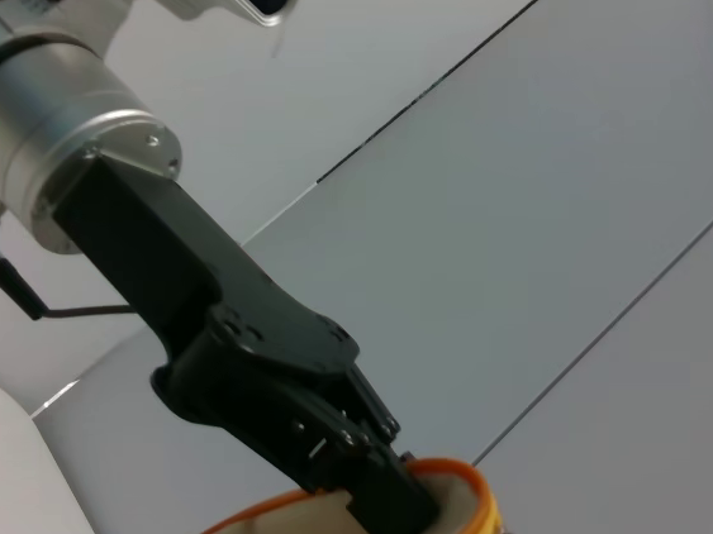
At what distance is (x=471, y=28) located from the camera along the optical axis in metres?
0.939

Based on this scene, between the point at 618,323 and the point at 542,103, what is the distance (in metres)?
0.306

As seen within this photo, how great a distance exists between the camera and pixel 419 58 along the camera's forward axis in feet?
3.036

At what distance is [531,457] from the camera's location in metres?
0.573

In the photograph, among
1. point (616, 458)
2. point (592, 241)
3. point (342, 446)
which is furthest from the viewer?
point (592, 241)

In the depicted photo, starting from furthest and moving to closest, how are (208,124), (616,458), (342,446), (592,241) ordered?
1. (208,124)
2. (592,241)
3. (616,458)
4. (342,446)

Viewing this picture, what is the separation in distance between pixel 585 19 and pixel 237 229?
0.473 m

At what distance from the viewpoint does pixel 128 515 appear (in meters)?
0.721

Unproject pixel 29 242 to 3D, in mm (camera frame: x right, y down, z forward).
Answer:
(-330, -25, 790)

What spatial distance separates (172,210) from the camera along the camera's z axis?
0.254m

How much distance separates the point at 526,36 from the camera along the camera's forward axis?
0.910 meters

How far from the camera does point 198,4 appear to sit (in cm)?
27.8

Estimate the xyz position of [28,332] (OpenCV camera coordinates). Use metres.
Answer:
(-0.345, 0.069, 0.825)

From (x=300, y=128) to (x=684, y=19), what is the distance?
17.10 inches

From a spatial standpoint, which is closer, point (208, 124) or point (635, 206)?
point (635, 206)

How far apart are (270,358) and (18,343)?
2.271 ft

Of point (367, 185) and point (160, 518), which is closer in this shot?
point (160, 518)

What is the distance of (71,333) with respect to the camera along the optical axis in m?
0.851

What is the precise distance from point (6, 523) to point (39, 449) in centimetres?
20.2

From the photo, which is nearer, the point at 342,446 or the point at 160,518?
the point at 342,446

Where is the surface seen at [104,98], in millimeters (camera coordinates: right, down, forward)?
(-84, -56, 259)

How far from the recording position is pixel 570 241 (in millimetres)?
691

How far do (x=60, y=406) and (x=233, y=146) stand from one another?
0.342 meters
